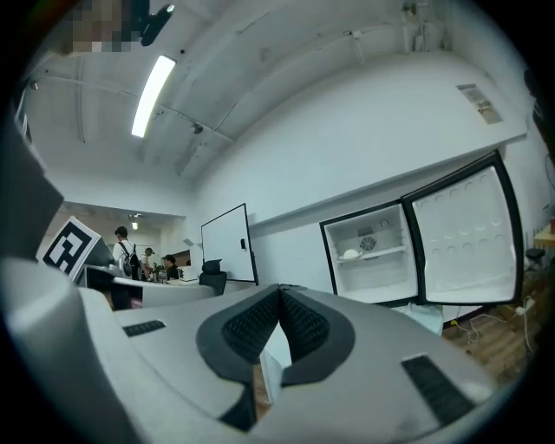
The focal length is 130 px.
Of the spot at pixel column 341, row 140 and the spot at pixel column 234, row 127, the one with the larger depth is the spot at pixel column 234, row 127.
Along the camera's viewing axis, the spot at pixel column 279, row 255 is 1.49 m out.
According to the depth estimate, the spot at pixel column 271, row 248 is 1.57 m from the camera.
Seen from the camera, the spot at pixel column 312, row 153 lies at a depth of 1.19 m.
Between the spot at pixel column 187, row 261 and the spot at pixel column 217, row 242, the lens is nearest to the spot at pixel column 217, row 242.
